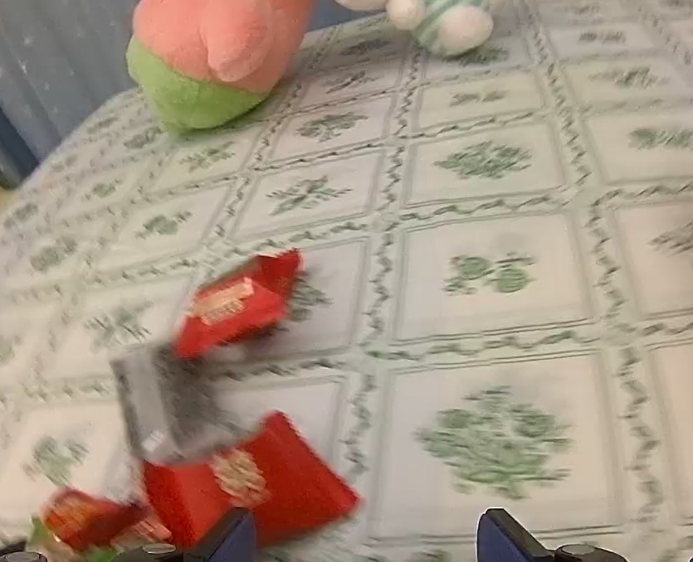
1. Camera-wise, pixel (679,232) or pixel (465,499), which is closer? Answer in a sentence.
Pixel (465,499) sits closer.
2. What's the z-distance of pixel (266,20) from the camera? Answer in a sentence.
That's 0.416 meters.
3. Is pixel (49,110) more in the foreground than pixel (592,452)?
No.
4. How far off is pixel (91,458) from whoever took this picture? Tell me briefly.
0.258 meters or so.
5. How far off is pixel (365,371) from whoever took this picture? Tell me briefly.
Around 0.245 meters.
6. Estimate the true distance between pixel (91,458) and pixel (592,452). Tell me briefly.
Straight line: 0.211 meters.
